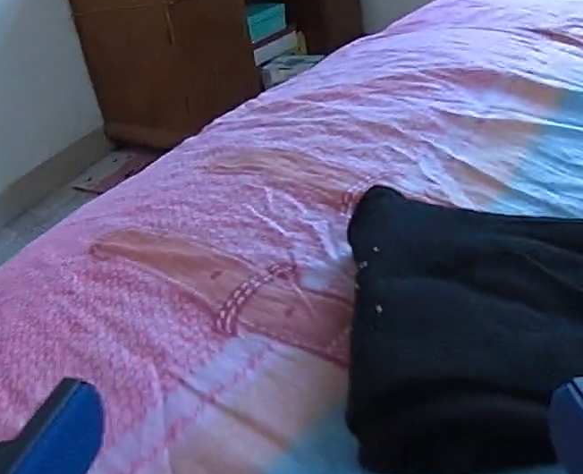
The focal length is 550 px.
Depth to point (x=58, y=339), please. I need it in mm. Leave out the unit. 296
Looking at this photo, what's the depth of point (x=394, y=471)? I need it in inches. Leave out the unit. 8.1
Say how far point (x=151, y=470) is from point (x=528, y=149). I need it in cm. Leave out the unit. 35.0
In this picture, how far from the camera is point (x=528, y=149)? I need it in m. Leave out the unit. 0.399
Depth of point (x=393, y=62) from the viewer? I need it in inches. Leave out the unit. 21.4
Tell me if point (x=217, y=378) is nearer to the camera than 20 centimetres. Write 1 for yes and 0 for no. 0
